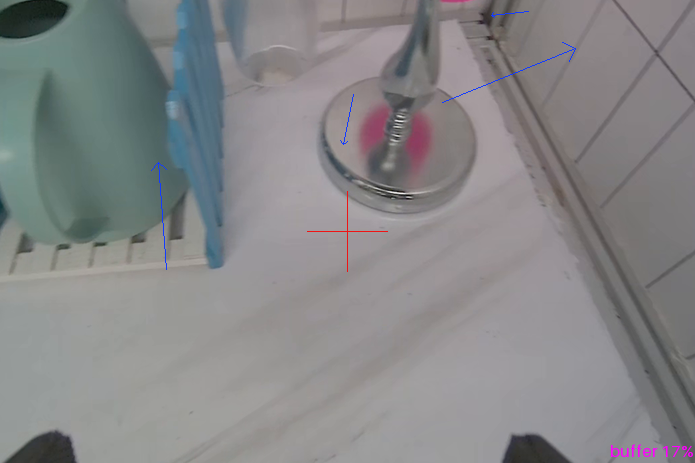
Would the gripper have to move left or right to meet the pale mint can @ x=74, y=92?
left

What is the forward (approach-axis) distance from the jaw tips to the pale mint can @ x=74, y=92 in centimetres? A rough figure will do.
approximately 20 cm

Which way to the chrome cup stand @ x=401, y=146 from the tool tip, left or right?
right

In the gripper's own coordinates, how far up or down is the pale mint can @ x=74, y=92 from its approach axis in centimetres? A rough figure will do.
up 2 cm

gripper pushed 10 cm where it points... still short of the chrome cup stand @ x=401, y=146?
yep

